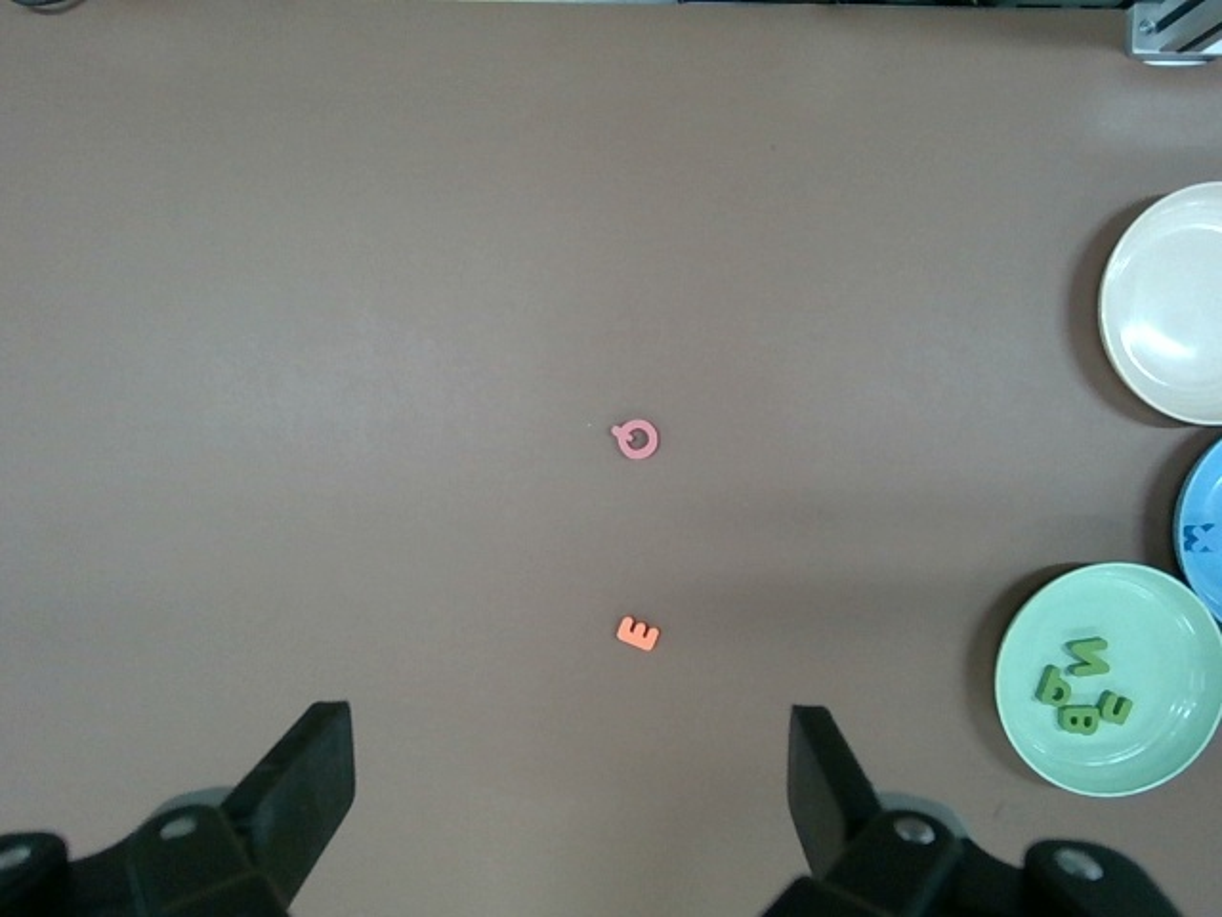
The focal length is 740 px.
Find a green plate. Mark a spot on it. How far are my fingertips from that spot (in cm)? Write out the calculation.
Where the fingertips would meet: pixel (570, 746), depth ≈ 16.4 cm
Green plate: pixel (1159, 658), depth ≈ 63.8 cm
Ahead = object depth − fingertip depth = 63.8 − 16.4 = 47.4 cm
Right of the fingertips ≈ 48.3 cm
Down from the fingertips ≈ 10.5 cm
Distance = √(ahead² + right² + down²) = √(47.4² + 48.3² + 10.5²) = 68.5 cm
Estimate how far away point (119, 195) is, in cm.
60.5
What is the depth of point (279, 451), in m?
0.617
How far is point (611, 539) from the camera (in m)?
0.627
